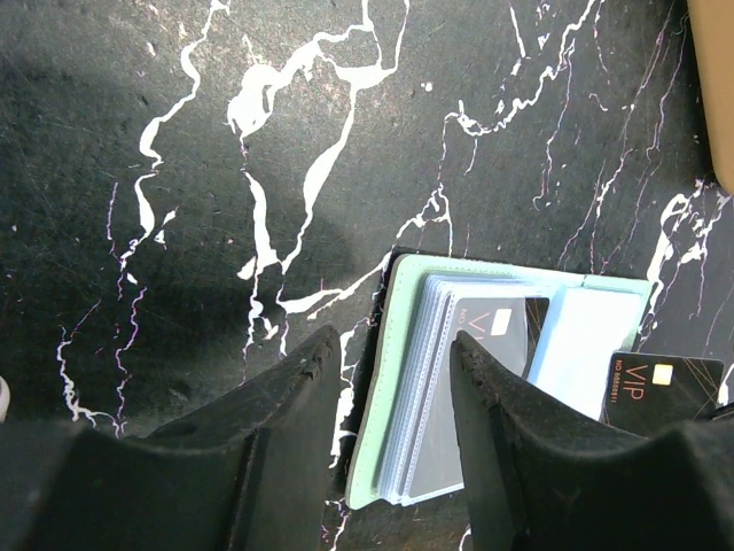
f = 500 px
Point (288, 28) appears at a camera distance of 5.5 inches.
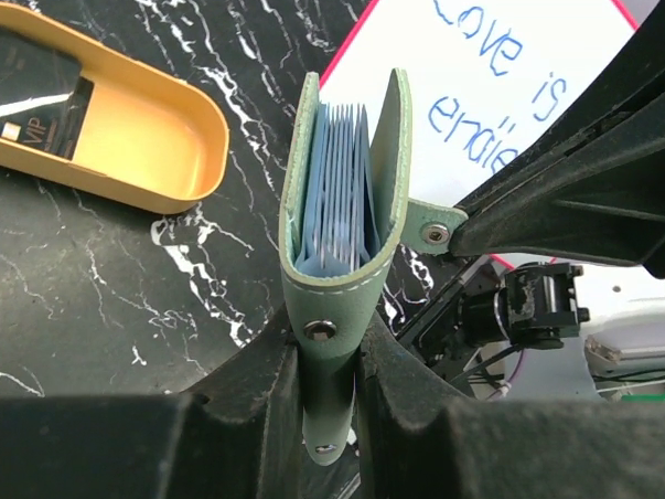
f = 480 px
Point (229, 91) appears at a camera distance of 18.2 inches.
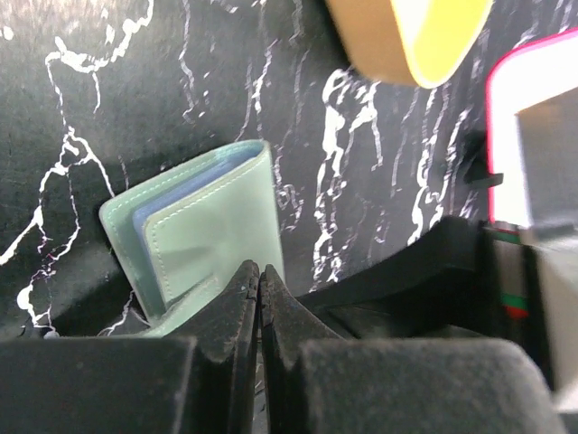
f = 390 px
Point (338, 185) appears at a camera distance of 10.4 inches.
